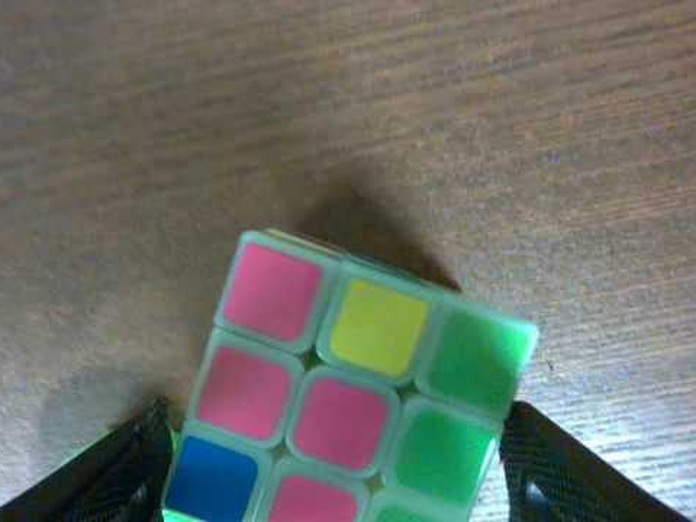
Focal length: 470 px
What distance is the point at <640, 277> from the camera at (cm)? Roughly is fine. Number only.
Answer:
14
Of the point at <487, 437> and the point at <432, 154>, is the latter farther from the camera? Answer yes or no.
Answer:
yes
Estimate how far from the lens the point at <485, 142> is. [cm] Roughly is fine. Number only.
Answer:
14
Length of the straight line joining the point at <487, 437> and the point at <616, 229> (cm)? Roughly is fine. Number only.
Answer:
8
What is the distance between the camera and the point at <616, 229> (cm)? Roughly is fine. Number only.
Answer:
14
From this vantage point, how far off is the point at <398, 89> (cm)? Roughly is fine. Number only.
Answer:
14
